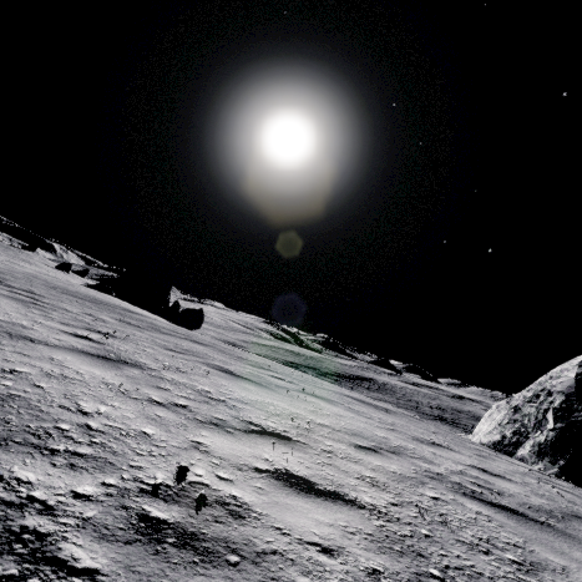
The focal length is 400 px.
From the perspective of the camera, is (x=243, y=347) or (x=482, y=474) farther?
(x=243, y=347)

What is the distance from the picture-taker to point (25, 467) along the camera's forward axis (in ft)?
5.73

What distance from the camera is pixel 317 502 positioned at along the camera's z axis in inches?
96.1

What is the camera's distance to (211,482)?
221cm

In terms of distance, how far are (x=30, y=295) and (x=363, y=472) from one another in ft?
27.1

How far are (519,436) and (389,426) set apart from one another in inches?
285

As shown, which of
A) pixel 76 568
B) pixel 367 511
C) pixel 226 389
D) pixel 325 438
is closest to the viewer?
pixel 76 568

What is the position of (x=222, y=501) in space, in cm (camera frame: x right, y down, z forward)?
(-34, 105, 204)

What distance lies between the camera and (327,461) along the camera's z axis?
341cm

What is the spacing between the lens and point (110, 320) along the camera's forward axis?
886cm

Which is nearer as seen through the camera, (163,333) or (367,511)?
(367,511)

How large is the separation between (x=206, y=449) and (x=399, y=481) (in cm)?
183

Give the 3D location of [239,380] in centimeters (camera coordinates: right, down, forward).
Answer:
(-80, 141, 630)

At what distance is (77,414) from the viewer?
101 inches

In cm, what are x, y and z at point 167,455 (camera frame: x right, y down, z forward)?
(-73, 97, 239)

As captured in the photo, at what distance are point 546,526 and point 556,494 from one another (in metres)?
2.68

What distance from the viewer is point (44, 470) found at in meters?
1.77

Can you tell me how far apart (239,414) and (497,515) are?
246cm

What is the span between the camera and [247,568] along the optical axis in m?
1.56

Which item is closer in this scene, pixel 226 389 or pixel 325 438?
pixel 325 438

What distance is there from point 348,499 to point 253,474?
26.1 inches

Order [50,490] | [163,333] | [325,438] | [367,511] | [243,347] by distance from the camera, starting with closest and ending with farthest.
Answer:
[50,490]
[367,511]
[325,438]
[163,333]
[243,347]

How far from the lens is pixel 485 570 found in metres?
2.32
